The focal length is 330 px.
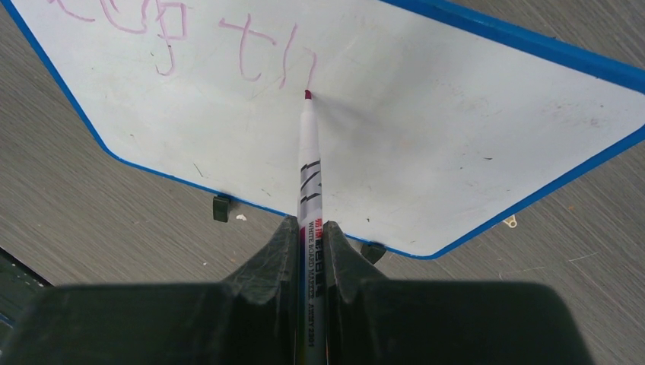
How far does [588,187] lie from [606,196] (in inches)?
0.81

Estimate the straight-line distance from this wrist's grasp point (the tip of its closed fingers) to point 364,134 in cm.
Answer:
6.0

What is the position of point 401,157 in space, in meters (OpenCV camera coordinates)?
(0.046, -0.016, 0.185)

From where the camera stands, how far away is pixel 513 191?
7.22 inches

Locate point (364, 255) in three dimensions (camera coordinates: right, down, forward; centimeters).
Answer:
(4.4, 6.5, 31.1)

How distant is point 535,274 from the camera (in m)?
0.326

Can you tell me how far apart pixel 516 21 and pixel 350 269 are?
0.967 ft

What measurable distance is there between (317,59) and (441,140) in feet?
0.240

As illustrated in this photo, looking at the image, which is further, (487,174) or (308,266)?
(487,174)

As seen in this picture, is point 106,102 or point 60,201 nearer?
point 106,102

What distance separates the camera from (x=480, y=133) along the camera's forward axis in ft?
0.503

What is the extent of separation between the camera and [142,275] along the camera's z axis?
33.6 centimetres

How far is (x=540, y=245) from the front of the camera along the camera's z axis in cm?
32.0

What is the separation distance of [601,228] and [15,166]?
0.569 m

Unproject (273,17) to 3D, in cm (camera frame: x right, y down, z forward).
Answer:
(-1.8, -6.7, 13.0)

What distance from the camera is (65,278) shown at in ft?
1.109

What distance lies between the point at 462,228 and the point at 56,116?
367mm

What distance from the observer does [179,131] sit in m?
0.229

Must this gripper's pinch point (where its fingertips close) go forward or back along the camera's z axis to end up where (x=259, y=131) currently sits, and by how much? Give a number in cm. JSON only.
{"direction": "forward", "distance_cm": 5.2}

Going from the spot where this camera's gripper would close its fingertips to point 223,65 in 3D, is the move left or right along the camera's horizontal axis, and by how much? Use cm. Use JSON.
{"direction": "left", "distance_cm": 4.4}

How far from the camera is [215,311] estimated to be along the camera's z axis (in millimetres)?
37

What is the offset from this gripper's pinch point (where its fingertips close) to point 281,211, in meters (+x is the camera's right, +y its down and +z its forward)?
(-0.030, 0.004, 0.152)

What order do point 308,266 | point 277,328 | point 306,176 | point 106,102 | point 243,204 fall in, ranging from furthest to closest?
point 243,204 → point 106,102 → point 306,176 → point 308,266 → point 277,328

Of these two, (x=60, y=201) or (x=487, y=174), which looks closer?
(x=487, y=174)

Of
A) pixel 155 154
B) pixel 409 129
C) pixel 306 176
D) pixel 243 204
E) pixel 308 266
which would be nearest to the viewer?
pixel 308 266

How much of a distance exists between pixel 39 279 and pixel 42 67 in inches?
8.41

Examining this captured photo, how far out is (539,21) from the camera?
27.6cm
